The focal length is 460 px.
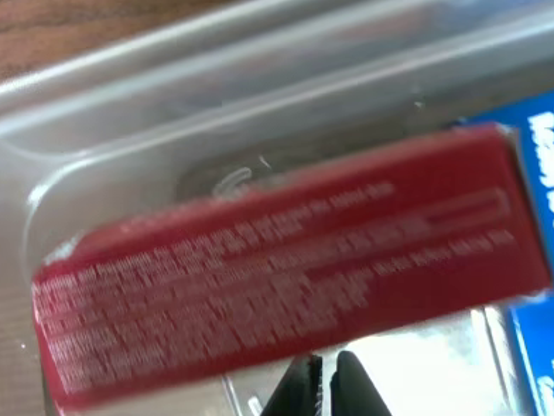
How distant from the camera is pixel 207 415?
0.543ft

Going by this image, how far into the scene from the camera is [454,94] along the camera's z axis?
135 mm

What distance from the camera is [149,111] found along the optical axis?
15.2cm

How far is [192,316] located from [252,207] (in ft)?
0.07

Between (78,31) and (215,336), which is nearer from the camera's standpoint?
(215,336)

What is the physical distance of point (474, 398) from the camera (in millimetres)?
146

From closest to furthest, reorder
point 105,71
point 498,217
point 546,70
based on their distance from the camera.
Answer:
point 498,217 < point 546,70 < point 105,71

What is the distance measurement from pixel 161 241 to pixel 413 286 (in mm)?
41

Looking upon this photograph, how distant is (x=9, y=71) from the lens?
0.16m

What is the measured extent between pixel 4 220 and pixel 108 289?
10.8cm

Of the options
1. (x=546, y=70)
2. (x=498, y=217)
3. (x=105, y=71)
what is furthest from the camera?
(x=105, y=71)

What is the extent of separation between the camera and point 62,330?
0.265 feet

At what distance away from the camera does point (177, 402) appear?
0.17 metres

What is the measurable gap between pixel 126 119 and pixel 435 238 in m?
0.12

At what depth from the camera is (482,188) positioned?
66 millimetres

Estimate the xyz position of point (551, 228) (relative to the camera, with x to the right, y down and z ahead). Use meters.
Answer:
(0.068, 0.005, 0.108)

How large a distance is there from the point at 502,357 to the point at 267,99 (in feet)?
0.37

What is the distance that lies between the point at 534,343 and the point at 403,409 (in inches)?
2.21

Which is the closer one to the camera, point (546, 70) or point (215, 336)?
point (215, 336)

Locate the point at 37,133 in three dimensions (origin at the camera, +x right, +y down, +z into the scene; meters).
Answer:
(-0.078, -0.024, 0.157)

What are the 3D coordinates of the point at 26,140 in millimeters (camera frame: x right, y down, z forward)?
(-82, -22, 158)

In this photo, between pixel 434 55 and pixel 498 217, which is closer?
pixel 498 217

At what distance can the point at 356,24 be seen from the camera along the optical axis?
5.37 inches
